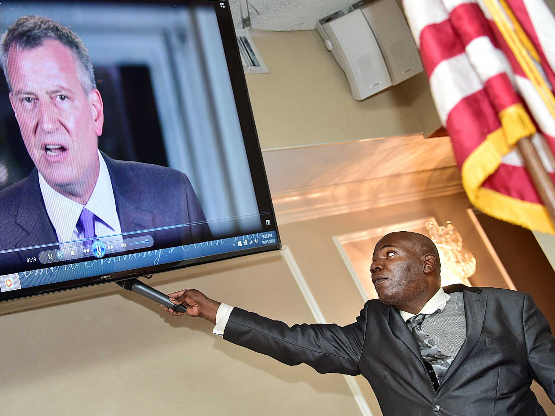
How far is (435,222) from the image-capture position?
3565 millimetres

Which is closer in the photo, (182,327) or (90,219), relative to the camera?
(90,219)

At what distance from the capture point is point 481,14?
1.21 meters

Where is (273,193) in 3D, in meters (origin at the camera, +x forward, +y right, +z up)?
(2.97, -0.02, 0.08)

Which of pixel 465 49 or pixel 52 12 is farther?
pixel 52 12

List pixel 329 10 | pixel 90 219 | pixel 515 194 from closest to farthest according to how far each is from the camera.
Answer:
pixel 515 194 → pixel 90 219 → pixel 329 10

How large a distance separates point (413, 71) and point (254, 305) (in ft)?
4.61

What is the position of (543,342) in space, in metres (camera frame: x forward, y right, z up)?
(1.78, 0.90, -0.45)

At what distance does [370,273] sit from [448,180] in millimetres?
1078

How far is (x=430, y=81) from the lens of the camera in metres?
1.25

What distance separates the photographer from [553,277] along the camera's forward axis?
4.31 m

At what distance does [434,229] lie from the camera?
352 centimetres

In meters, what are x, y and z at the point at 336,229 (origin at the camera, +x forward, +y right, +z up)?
(3.17, 0.35, -0.13)

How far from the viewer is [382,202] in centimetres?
347

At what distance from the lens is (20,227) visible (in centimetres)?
167

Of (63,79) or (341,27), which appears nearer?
(63,79)

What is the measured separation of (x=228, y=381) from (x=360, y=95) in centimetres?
155

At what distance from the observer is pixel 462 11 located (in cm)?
120

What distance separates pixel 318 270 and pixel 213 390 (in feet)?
3.12

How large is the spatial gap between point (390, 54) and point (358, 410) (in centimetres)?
179

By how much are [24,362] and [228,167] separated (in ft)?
3.50

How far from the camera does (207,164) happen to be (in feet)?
6.59

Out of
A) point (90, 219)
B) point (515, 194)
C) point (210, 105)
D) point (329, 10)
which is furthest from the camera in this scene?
point (329, 10)
